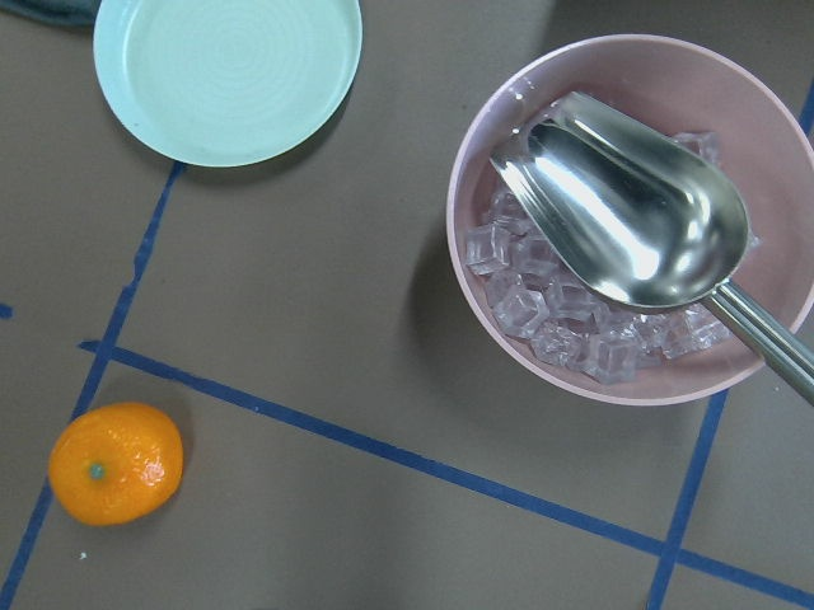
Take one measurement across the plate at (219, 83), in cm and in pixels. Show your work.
Real size ≈ 17.3 cm
Edges: (99, 83), (350, 83)
Size in pixels = 350 − 99 = 251 px
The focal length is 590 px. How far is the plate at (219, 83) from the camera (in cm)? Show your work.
Depth = focal length × real size ÷ size in pixels = 590 × 17.3 ÷ 251 = 40.7 cm
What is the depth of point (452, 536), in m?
0.39
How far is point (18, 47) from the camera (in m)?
0.43
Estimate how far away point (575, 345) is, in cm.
34.6
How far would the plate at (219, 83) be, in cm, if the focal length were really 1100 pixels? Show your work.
Depth = focal length × real size ÷ size in pixels = 1100 × 17.3 ÷ 251 = 75.8 cm
